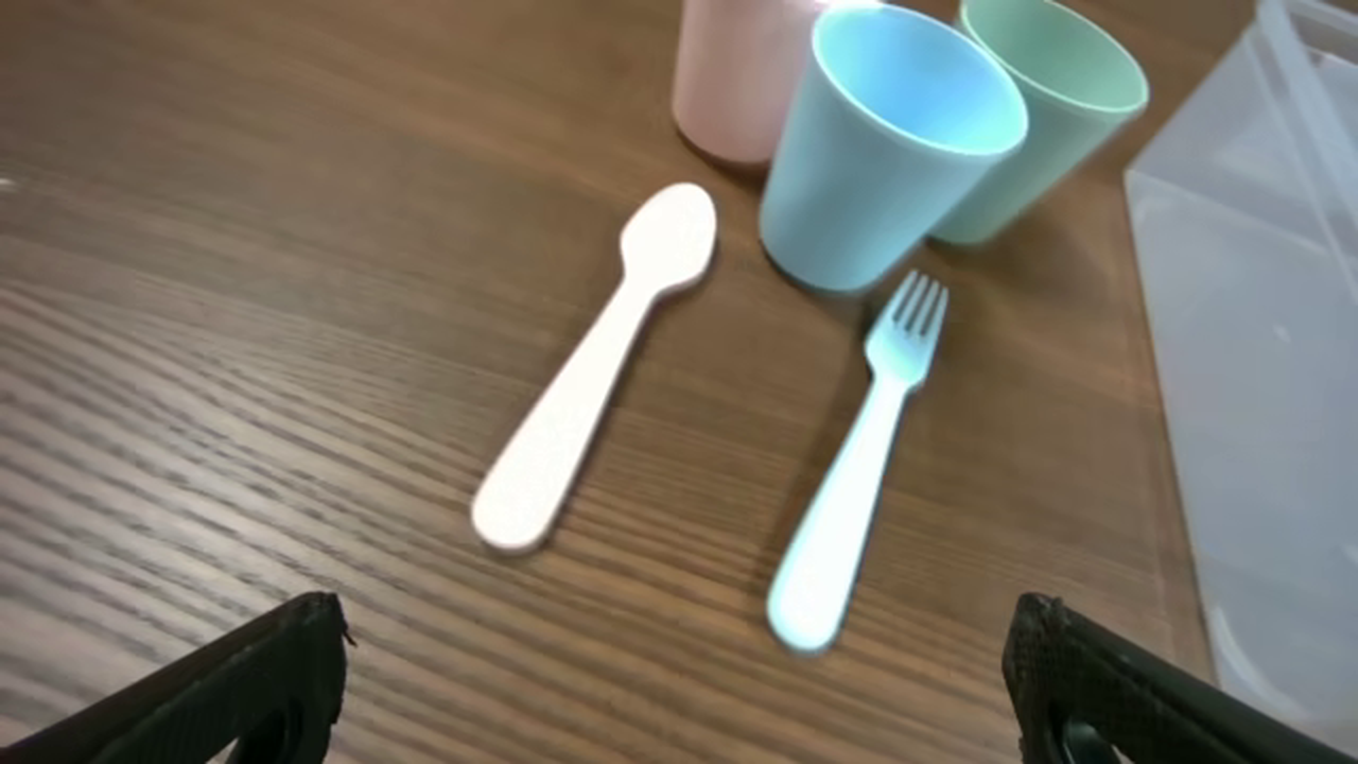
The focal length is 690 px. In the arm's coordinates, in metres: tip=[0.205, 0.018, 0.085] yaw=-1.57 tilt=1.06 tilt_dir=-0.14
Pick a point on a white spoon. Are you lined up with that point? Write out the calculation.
White spoon: pixel (671, 226)
Going straight down, the gripper lands at: (582, 721)
Offset right in the image ≈ 0.019 m
Offset up in the image ≈ 0.174 m
Image right, in the arm's axes = (cos(yaw), sin(yaw)) = (cos(-1.57), sin(-1.57)) = (0.001, -1.000)
Image up, in the arm's axes = (-sin(yaw), cos(yaw)) = (1.000, 0.001)
Move = offset right × image right + offset up × image up = 0.019 × (0.001, -1.000) + 0.174 × (1.000, 0.001) = (0.174, -0.019) m
Target = tip + move = (0.205, 0.018) + (0.174, -0.019) = (0.379, -0.001) m
Distance to move = √(0.174² + (-0.019)²) = 0.175 m
Lined up (within 0.02 m)? 0.175 ≥ 0.02, so no
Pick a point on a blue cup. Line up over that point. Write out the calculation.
Blue cup: pixel (875, 136)
Going straight down, the gripper lands at: (582, 721)
Offset right in the image ≈ 0.065 m
Offset up in the image ≈ 0.152 m
Image right, in the arm's axes = (cos(yaw), sin(yaw)) = (cos(-1.57), sin(-1.57)) = (0.001, -1.000)
Image up, in the arm's axes = (-sin(yaw), cos(yaw)) = (1.000, 0.001)
Move = offset right × image right + offset up × image up = 0.065 × (0.001, -1.000) + 0.152 × (1.000, 0.001) = (0.152, -0.065) m
Target = tip + move = (0.205, 0.018) + (0.152, -0.065) = (0.357, -0.047) m
Distance to move = √(0.152² + (-0.065)²) = 0.165 m
Lined up before the move (within 0.02 m)? 0.165 ≥ 0.02, so no
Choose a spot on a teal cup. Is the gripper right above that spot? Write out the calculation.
Teal cup: pixel (1076, 73)
Going straight down, the gripper lands at: (582, 721)
Offset right in the image ≈ 0.180 m
Offset up in the image ≈ 0.245 m
Image right, in the arm's axes = (cos(yaw), sin(yaw)) = (cos(-1.57), sin(-1.57)) = (0.001, -1.000)
Image up, in the arm's axes = (-sin(yaw), cos(yaw)) = (1.000, 0.001)
Move = offset right × image right + offset up × image up = 0.180 × (0.001, -1.000) + 0.245 × (1.000, 0.001) = (0.245, -0.180) m
Target = tip + move = (0.205, 0.018) + (0.245, -0.180) = (0.450, -0.162) m
Distance to move = √(0.245² + (-0.180)²) = 0.304 m
Lined up (within 0.02 m)? 0.304 ≥ 0.02, so no
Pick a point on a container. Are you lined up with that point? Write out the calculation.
Container: pixel (1242, 179)
Going straight down, the gripper lands at: (582, 721)
Offset right in the image ≈ 0.259 m
Offset up in the image ≈ 0.212 m
Image right, in the arm's axes = (cos(yaw), sin(yaw)) = (cos(-1.57), sin(-1.57)) = (0.001, -1.000)
Image up, in the arm's axes = (-sin(yaw), cos(yaw)) = (1.000, 0.001)
Move = offset right × image right + offset up × image up = 0.259 × (0.001, -1.000) + 0.212 × (1.000, 0.001) = (0.212, -0.259) m
Target = tip + move = (0.205, 0.018) + (0.212, -0.259) = (0.417, -0.241) m
Distance to move = √(0.212² + (-0.259)²) = 0.335 m
Lined up (within 0.02 m)? 0.335 ≥ 0.02, so no
